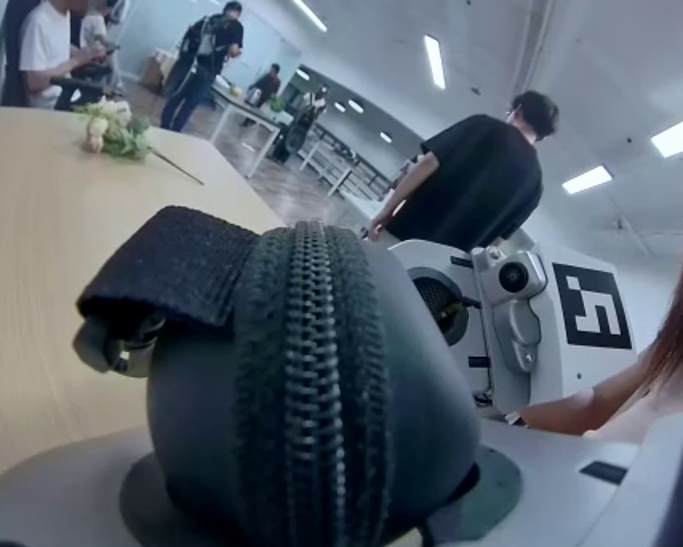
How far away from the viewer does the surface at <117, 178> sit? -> Around 33.1 centimeters
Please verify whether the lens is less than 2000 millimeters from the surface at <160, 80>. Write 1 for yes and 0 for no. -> 0
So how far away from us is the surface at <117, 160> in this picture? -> Around 35.7 centimeters
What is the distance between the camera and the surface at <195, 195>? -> Around 46.8 centimeters
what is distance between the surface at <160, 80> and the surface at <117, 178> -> Around 452.3 centimeters
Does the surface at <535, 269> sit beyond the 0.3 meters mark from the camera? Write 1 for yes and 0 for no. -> 0
